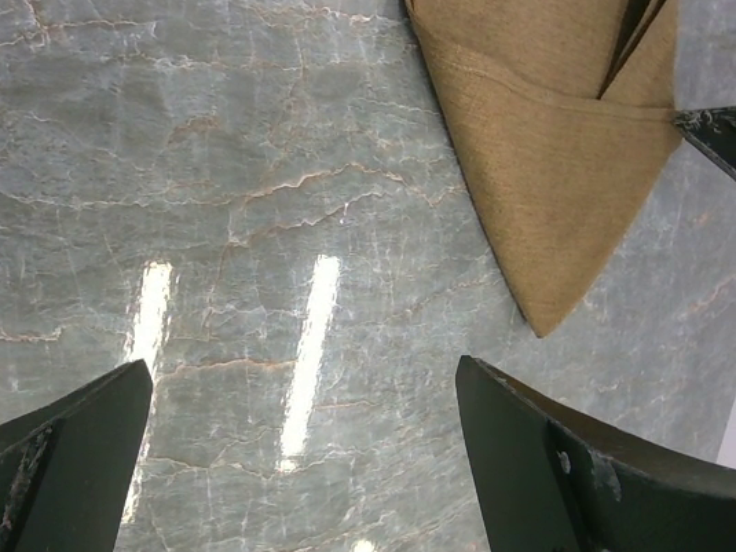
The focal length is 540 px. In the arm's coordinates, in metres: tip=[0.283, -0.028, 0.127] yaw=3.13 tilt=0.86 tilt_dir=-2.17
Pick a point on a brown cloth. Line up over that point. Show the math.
Brown cloth: at (549, 62)
Where the gripper would land: (161, 303)
Offset right in the image ≈ 0.273 m
Offset up in the image ≈ 0.137 m
Image right, in the arm's axes = (cos(yaw), sin(yaw)) = (cos(3.13), sin(3.13)) = (-1.000, 0.012)
Image up, in the arm's axes = (-sin(yaw), cos(yaw)) = (-0.012, -1.000)
Move = offset right · image right + offset up · image up = 0.273 · (-1.000, 0.012) + 0.137 · (-0.012, -1.000) = (-0.275, -0.134) m
Target = tip + move = (0.283, -0.028) + (-0.275, -0.134) = (0.008, -0.162) m
Length of the move = √((-0.275)² + (-0.134)²) = 0.306 m
Already lined up (within 0.02 m)? 0.306 ≥ 0.02, so no
